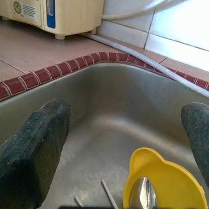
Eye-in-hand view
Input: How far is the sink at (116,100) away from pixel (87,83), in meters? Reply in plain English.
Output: I get 0.078 metres.
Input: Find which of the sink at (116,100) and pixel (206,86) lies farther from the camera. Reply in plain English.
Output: Looks like the sink at (116,100).
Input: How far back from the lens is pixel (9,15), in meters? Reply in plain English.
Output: About 0.328 metres from the camera.
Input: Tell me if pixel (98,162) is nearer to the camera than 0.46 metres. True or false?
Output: True
